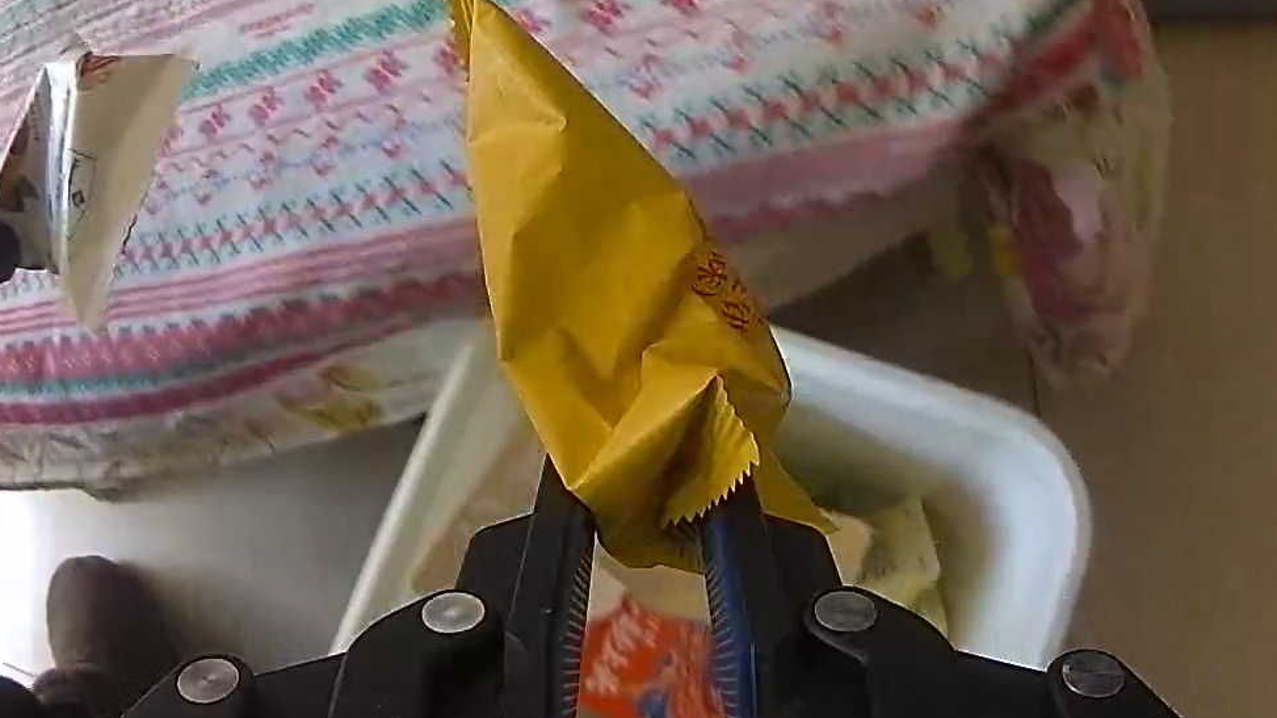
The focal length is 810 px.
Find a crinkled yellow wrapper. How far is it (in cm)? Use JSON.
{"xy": [605, 276], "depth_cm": 11.0}
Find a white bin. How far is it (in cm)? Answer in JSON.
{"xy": [1012, 446], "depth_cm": 23.5}
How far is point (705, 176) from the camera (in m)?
0.23
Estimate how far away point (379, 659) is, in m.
0.07
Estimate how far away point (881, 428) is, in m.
0.28
